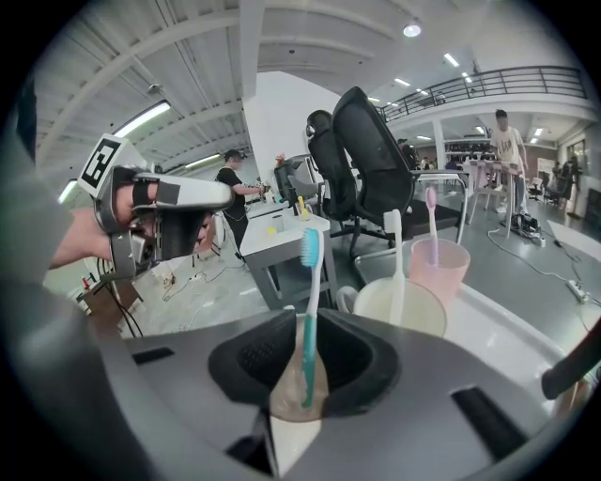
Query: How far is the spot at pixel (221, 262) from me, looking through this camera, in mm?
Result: The camera is 2398 mm from the spot at pixel (221, 262).
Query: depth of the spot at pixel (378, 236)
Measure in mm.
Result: The camera is 1217 mm from the spot at pixel (378, 236).
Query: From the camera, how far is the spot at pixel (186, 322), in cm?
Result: Somewhere near 118.6 cm.
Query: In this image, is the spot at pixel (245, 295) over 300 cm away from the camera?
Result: nope
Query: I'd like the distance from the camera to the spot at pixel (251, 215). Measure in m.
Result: Approximately 1.496 m.
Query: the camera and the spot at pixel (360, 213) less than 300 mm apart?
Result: nope
